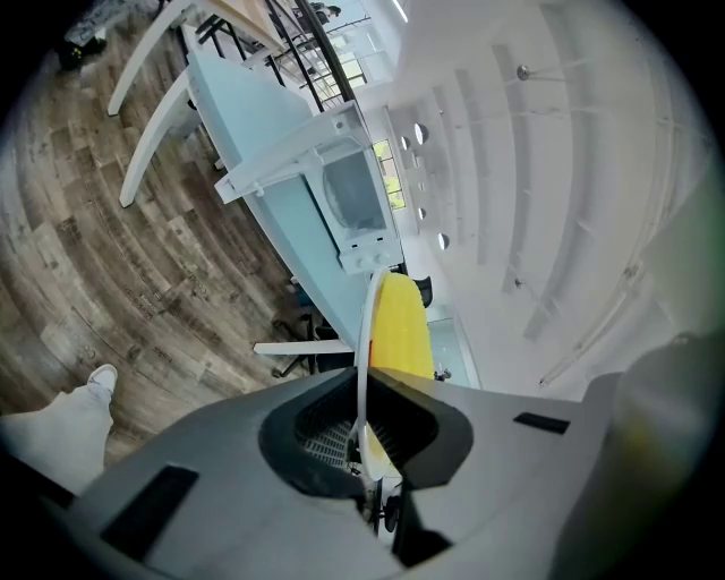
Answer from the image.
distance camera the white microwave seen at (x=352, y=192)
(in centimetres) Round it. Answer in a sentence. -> From where the picture was taken, the white microwave seen at (x=352, y=192) is about 59 centimetres away.
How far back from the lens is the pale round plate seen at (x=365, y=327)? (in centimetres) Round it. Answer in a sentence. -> Measured from the camera, the pale round plate seen at (x=365, y=327) is 10 centimetres away.
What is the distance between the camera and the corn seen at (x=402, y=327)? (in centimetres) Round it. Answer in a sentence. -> The camera is separated from the corn seen at (x=402, y=327) by 11 centimetres.
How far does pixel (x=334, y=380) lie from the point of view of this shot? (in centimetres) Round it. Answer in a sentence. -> Relative to the camera, pixel (x=334, y=380) sits at a depth of 9 centimetres.
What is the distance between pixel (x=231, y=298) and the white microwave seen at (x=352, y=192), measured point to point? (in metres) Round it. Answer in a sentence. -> The estimated distance from the white microwave seen at (x=352, y=192) to pixel (x=231, y=298) is 0.92 metres.
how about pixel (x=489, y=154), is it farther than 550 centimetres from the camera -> no
